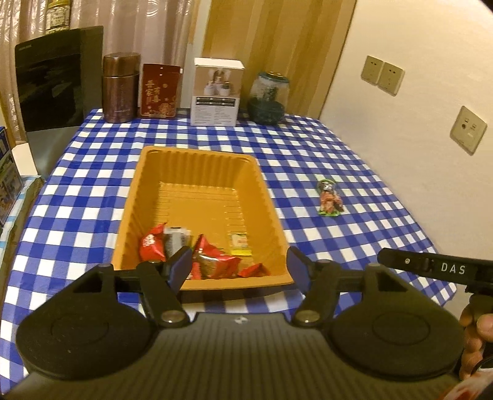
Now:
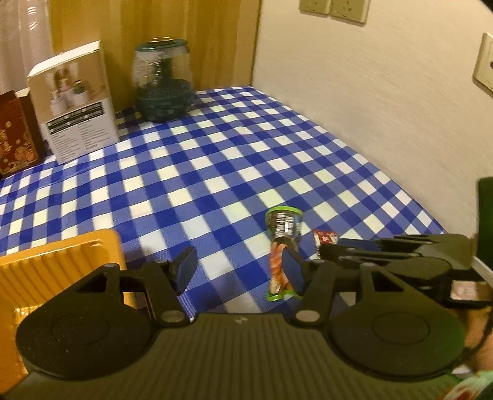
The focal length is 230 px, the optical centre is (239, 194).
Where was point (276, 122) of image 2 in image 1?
[330, 146]
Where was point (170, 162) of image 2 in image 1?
[268, 147]
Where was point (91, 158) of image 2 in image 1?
[217, 129]
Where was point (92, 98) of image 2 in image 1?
[231, 94]
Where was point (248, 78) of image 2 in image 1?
[318, 113]
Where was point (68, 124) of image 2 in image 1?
[210, 103]
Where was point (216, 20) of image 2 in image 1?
[307, 69]
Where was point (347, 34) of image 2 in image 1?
[385, 99]
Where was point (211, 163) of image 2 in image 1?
[291, 154]
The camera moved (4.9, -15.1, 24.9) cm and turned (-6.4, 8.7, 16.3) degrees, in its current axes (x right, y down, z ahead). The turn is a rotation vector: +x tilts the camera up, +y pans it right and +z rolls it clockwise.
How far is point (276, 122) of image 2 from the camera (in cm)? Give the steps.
Same point in image 1: (330, 146)
Lens distortion: too large to triangulate
Estimated depth: about 47.0 cm
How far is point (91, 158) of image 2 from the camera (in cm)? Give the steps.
Same point in image 1: (217, 129)
Lens distortion: too large to triangulate
Estimated depth: about 34.6 cm
